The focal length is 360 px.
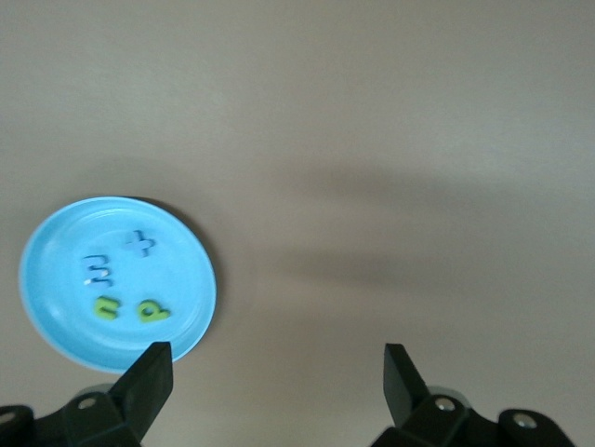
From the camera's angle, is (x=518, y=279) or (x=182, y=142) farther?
(x=518, y=279)

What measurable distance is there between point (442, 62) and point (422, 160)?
100mm

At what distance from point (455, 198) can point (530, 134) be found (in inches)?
4.17

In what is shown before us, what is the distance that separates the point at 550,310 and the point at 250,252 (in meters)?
0.380

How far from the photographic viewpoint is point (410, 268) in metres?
0.421

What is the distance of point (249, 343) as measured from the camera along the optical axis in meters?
0.431

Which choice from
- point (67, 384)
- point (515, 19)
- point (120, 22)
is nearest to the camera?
point (120, 22)

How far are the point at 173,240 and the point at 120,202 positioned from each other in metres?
0.066

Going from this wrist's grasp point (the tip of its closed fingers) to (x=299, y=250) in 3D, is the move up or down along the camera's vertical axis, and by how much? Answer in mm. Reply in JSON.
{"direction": "up", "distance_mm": 36}

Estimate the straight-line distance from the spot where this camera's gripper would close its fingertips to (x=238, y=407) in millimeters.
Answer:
338

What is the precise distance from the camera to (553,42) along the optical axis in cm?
37.2

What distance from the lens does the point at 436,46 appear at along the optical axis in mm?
365

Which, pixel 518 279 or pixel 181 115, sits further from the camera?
pixel 518 279

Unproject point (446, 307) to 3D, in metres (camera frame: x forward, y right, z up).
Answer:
(0.437, 0.178, -0.098)

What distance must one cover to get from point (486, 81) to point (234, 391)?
45.8 cm

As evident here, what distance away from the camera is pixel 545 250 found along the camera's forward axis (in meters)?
0.428

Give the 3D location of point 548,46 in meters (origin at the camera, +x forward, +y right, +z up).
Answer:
(0.372, 0.258, 0.189)

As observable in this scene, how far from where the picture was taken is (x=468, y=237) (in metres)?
0.417

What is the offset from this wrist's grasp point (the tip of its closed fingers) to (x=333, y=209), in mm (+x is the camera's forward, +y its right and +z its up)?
(234, 46, 83)

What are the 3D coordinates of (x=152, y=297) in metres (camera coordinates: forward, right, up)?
(0.404, -0.167, -0.079)

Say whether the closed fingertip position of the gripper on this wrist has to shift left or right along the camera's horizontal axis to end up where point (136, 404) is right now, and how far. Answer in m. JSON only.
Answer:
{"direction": "left", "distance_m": 0.044}

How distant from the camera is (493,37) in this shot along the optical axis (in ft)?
1.202

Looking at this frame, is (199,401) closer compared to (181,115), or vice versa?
(181,115)

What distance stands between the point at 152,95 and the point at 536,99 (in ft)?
1.322

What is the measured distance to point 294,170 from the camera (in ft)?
1.264

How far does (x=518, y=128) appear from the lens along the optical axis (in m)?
0.390

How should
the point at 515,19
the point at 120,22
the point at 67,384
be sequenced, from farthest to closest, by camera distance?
the point at 67,384 > the point at 515,19 > the point at 120,22
